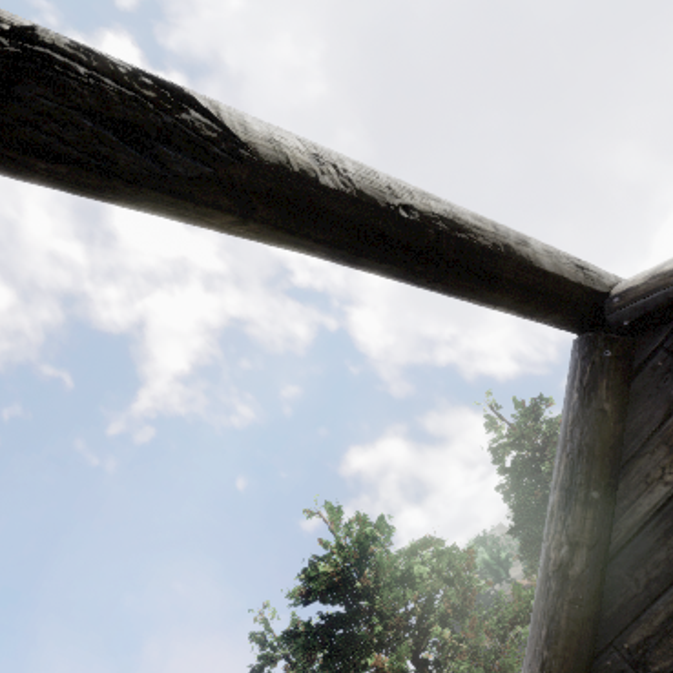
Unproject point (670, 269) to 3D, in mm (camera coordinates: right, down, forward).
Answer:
(1887, -368, 3401)

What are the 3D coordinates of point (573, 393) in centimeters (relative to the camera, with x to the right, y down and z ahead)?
(146, 36, 361)

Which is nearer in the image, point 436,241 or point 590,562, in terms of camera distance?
point 436,241

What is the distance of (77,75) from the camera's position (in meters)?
1.80

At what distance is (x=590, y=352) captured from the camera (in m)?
3.58

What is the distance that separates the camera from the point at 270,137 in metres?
2.16

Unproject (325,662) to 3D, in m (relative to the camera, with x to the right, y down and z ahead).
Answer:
(-0.20, 5.89, 9.93)

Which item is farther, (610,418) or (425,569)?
(425,569)

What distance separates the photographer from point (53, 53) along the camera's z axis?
1762mm

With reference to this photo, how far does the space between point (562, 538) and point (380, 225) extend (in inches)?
87.7

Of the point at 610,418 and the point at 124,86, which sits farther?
the point at 610,418

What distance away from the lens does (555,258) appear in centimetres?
331

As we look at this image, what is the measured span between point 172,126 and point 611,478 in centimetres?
301

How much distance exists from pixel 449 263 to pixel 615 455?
1666 millimetres

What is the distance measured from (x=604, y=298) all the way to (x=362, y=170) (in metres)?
1.98

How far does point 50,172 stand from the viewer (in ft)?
5.90

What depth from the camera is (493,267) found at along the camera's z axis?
2.97 metres

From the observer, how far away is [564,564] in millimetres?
3335

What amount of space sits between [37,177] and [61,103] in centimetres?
23

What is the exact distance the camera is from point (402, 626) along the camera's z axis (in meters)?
9.44

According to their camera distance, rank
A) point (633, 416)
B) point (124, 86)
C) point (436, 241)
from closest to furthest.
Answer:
point (124, 86) < point (436, 241) < point (633, 416)

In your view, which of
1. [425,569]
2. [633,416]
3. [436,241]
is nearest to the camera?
[436,241]

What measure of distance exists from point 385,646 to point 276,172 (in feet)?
31.2
